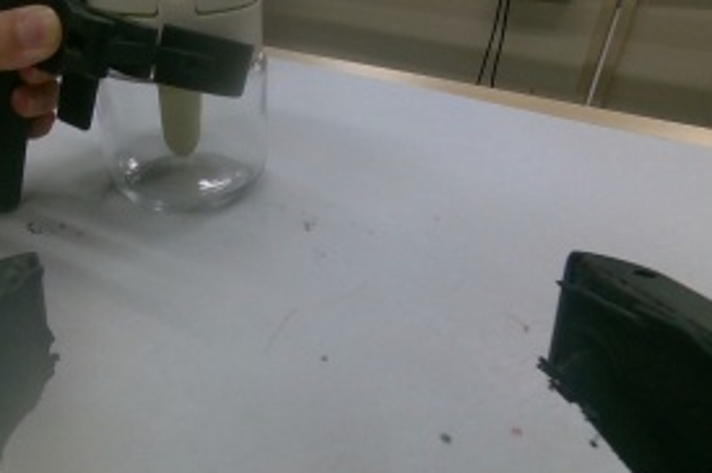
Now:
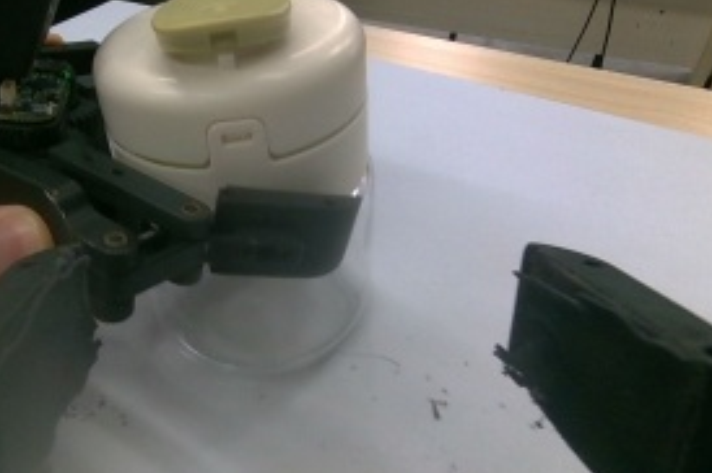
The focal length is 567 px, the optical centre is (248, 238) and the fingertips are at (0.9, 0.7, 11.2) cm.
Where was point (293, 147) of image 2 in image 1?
[211, 8]
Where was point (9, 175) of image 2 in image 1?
out of view
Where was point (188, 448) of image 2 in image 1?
[128, 245]
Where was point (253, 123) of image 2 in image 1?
out of view
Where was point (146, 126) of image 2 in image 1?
out of view
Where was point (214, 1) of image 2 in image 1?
out of view
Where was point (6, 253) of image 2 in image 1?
[32, 30]
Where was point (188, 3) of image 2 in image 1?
out of view
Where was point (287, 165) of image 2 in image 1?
[206, 20]
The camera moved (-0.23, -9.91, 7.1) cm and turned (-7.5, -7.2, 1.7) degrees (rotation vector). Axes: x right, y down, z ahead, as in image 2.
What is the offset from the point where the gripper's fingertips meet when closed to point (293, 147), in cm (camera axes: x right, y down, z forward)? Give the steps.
In image 1: (211, 8)
Lens distortion: small
With the camera's turn undone = (211, 8) rotated by (7.5, 7.2, -1.7) degrees = (274, -83)
Shift in y = -83 − 147 = -230 px
Pixels from centre = -83 − 238 = -321 px
Depth = (focal length × move down − pixels from centre × move ahead) / shift = (567 × (-9.91) − (-321) × 7.1) / (-230) = (-5618.97 − (-2279.1)) / (-230) = -3339.87 / (-230) = 14.5 cm
Right of the camera = (x − centre x) × depth / focal length = (293 − 248) × 14.5 / 567 = 1.2 cm
Down from the camera = (y − centre y) × depth / focal length = (147 − 238) × 14.5 / 567 = -2.3 cm
From the fingertips = (right, down, depth) − fingertips = (1.2, -2.3, 14.5) − (0.9, 0.7, 11.2) = (0.3, -3.0, 3.3) cm
Between the fingers? no
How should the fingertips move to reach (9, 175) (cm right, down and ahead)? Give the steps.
In image 1: out of view, so can't triangulate
Depth by eye ≈ 12.6 cm
Right of the camera = (x − centre x) × depth / focal length = (9 − 248) × 12.6 / 567 = -5.3 cm
Down from the camera = (y − centre y) × depth / focal length = (175 − 238) × 12.6 / 567 = -1.4 cm
From the fingertips = (right, down, depth) − fingertips = (-5.3, -1.4, 12.6) − (0.9, 0.7, 11.2) = (-6.2, -2.1, 1.4) cm
Between the fingers? no
